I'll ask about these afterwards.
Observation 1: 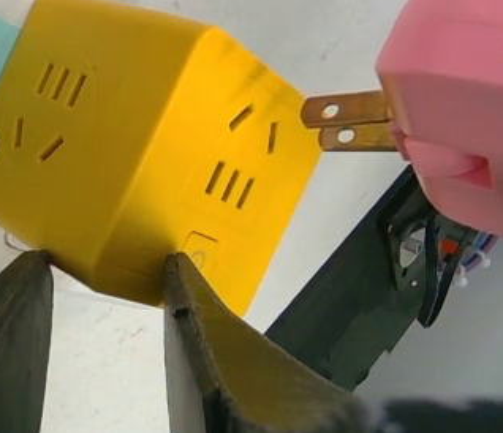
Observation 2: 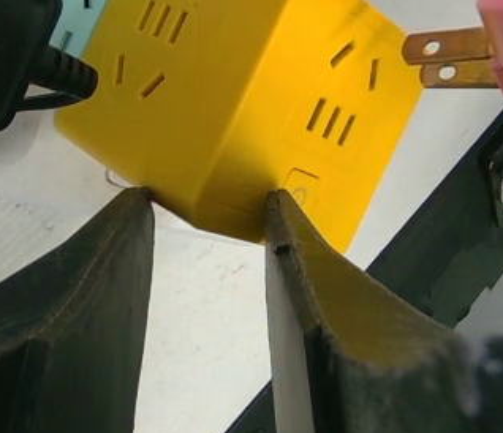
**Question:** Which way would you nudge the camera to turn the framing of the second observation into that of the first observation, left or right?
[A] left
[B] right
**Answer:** B

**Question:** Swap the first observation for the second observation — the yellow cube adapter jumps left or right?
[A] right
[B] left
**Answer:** A

